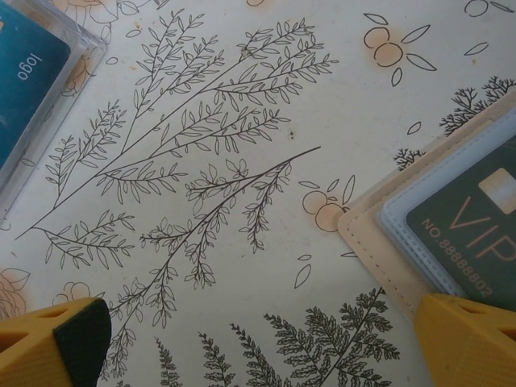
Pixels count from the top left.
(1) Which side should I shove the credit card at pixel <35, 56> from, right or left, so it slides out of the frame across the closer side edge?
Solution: right
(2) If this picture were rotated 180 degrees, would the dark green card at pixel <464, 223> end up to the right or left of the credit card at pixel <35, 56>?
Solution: left
